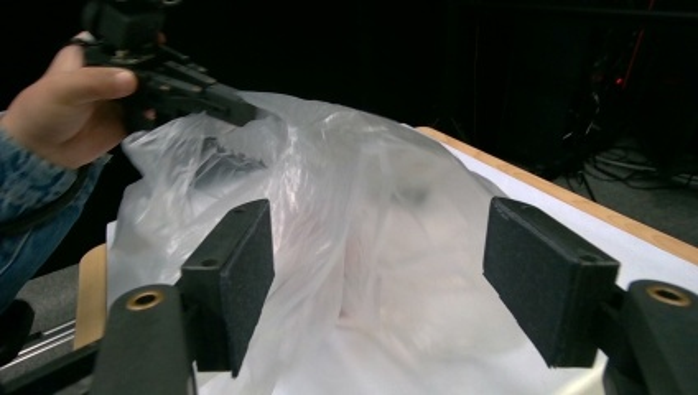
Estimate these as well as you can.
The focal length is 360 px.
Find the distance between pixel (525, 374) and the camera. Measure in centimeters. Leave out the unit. 27
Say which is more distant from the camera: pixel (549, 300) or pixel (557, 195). pixel (557, 195)
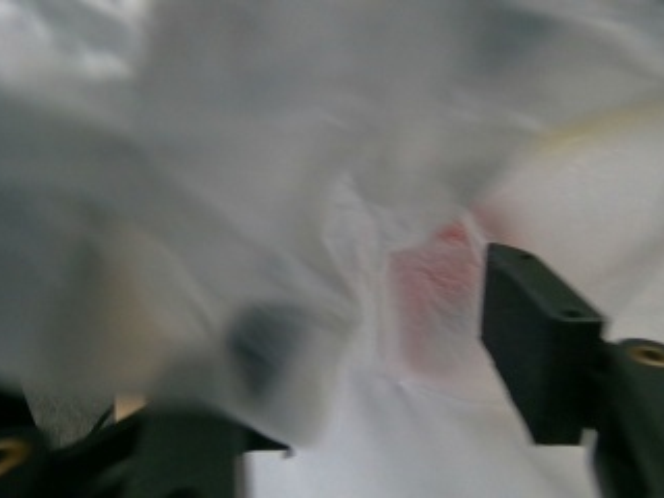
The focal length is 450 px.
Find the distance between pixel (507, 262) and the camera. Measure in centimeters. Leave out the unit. 11
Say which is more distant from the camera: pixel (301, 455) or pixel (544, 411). pixel (301, 455)
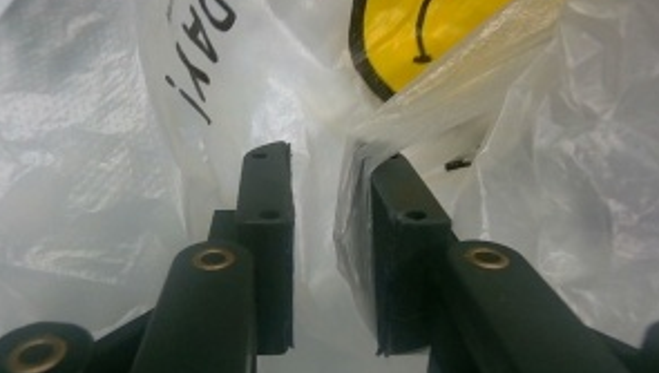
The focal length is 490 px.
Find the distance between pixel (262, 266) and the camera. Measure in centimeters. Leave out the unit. 8
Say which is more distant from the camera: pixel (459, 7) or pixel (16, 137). pixel (459, 7)
